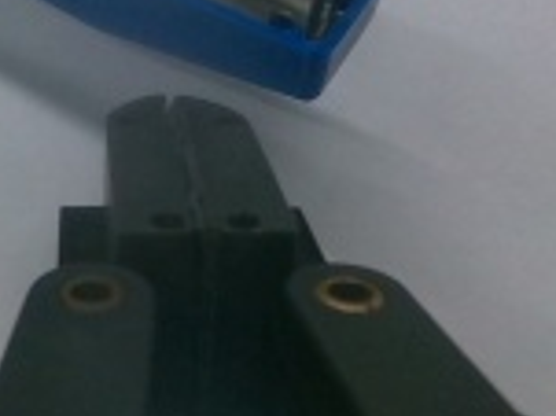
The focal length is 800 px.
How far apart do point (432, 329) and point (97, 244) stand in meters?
0.033

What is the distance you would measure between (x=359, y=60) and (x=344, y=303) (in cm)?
9.3

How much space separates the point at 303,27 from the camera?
0.112 meters

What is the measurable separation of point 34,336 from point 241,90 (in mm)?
93

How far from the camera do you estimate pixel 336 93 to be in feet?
0.501

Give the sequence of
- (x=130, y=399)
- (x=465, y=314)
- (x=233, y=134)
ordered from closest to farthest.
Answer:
(x=130, y=399) → (x=233, y=134) → (x=465, y=314)

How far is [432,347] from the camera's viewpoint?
2.68 inches

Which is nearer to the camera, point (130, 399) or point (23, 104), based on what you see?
point (130, 399)

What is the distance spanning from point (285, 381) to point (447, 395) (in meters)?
0.016

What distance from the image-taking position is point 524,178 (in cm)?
15.0

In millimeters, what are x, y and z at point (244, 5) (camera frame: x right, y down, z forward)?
(-5, -29, 114)

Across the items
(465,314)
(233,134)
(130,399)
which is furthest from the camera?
(465,314)

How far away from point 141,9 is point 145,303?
0.216 feet

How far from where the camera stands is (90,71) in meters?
0.146

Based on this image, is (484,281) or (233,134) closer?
(233,134)

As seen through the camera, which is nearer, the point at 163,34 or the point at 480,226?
the point at 163,34

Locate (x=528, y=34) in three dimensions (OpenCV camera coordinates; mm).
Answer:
(48, -35, 168)

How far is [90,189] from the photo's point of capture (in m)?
0.133

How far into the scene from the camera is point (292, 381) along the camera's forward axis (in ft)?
0.236

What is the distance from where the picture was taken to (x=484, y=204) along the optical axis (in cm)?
14.5

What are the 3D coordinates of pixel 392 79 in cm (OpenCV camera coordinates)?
(2.1, -2.4, 15.7)

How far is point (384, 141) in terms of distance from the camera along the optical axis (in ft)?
0.488
